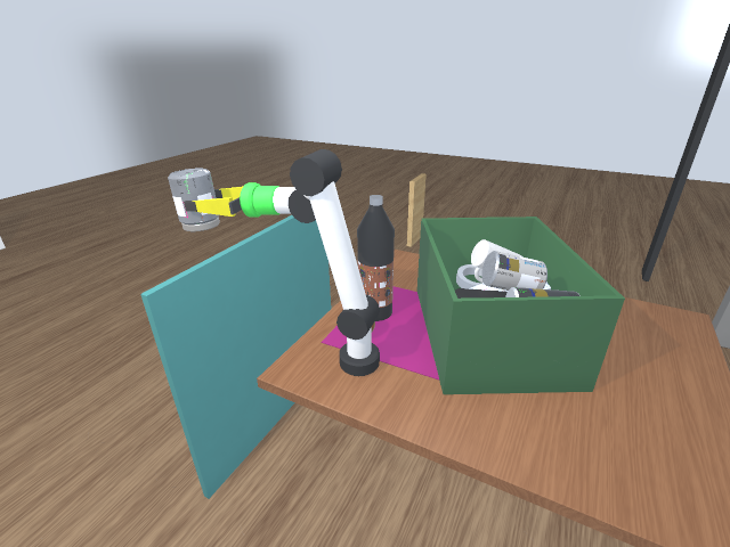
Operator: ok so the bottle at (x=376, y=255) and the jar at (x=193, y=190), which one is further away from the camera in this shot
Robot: the bottle
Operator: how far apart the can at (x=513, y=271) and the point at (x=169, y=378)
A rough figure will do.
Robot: 86 cm
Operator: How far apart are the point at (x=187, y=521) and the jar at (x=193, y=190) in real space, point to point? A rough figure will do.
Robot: 99 cm
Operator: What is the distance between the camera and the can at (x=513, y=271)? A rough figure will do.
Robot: 81 cm
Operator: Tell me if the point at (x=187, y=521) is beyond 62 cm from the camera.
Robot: yep
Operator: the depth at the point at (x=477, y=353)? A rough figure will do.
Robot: 77 cm
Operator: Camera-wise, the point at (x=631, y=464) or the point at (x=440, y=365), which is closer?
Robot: the point at (x=631, y=464)
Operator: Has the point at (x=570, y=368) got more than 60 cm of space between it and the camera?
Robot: yep
